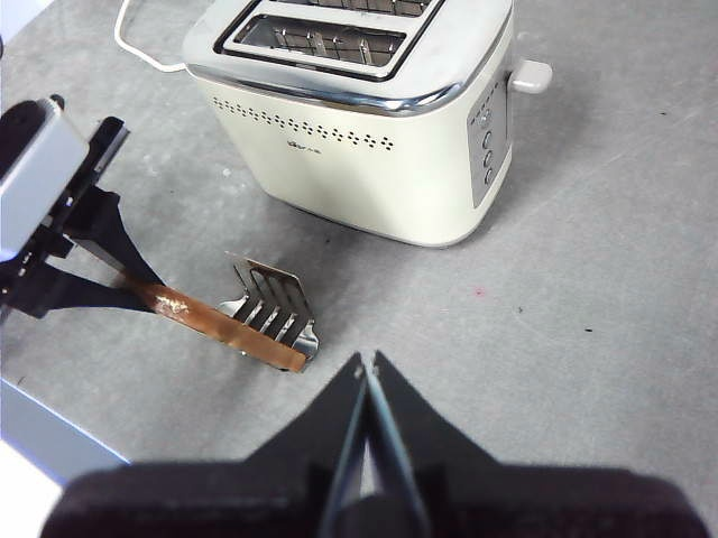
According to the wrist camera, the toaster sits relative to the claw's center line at 4.9cm up.
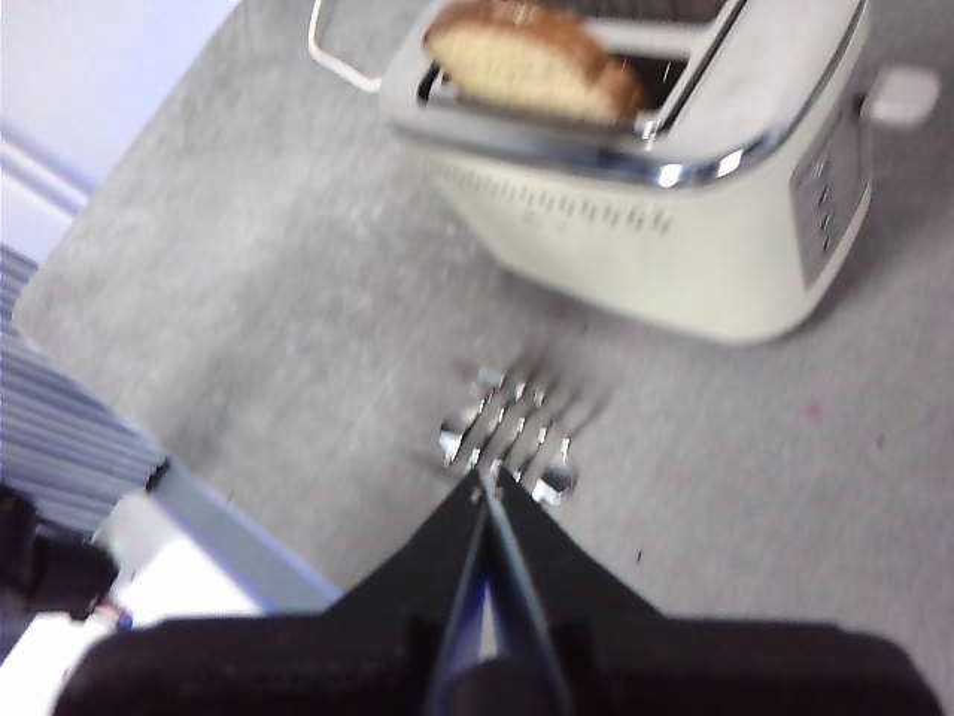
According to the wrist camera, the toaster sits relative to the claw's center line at 2.0cm up.
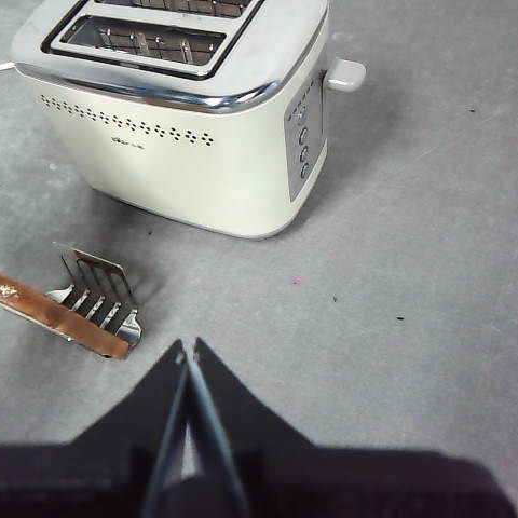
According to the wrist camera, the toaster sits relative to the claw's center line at 4.9cm up.
